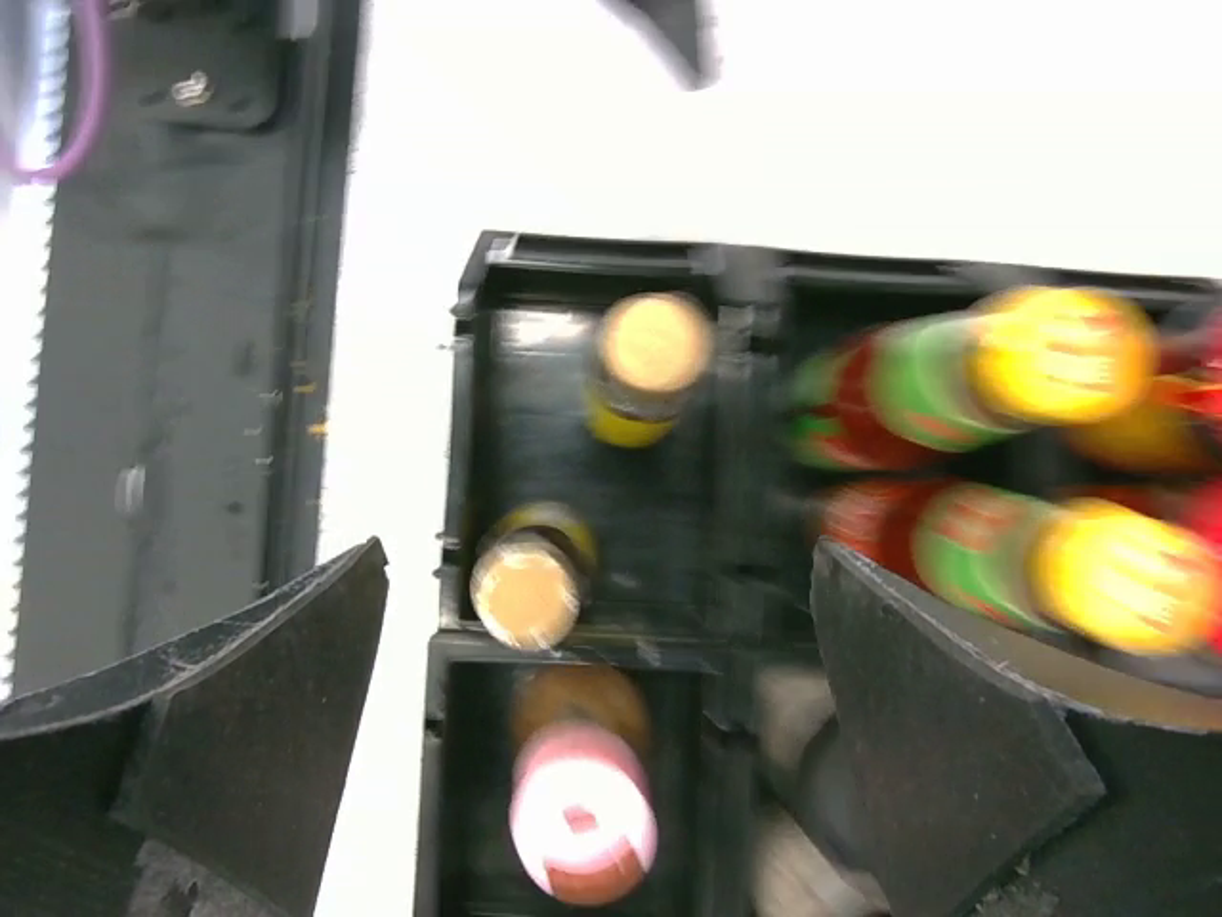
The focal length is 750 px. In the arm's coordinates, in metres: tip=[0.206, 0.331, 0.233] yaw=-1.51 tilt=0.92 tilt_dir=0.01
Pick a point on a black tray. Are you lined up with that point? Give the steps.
Black tray: at (680, 688)
Going straight down, the gripper lands at: (573, 529)
Gap right in the picture ~ 0.051 m
Gap up in the picture ~ -0.077 m
Picture right, in the arm's axes = (cos(yaw), sin(yaw)) = (cos(-1.51), sin(-1.51)) = (0.061, -0.998)
Picture up, in the arm's axes = (-sin(yaw), cos(yaw)) = (0.998, 0.061)
Move = gap right * picture right + gap up * picture up = 0.051 * (0.061, -0.998) + (-0.077) * (0.998, 0.061) = (-0.074, -0.056) m
New position = tip + move = (0.206, 0.331) + (-0.074, -0.056) = (0.132, 0.275) m
Distance to move = sqrt((-0.074)**2 + (-0.056)**2) = 0.093 m
Lined up (within 0.02 m)? 0.093 >= 0.02, so no
